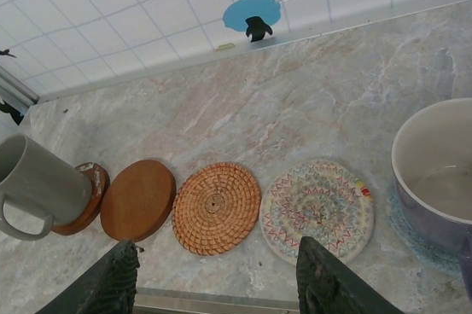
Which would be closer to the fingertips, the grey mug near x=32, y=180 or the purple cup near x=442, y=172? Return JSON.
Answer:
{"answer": "purple cup"}
